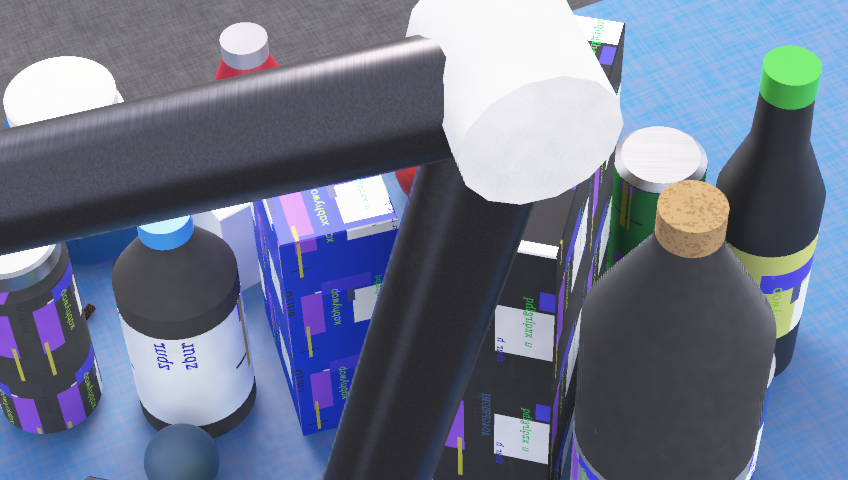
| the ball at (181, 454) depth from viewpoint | 101 centimetres |
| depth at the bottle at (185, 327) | 98 centimetres |
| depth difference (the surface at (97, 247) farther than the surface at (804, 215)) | 16 centimetres |
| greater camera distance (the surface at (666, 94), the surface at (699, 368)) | the surface at (666, 94) |
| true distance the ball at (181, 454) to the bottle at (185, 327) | 8 centimetres |
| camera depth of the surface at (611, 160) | 99 centimetres |
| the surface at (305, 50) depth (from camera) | 224 centimetres |
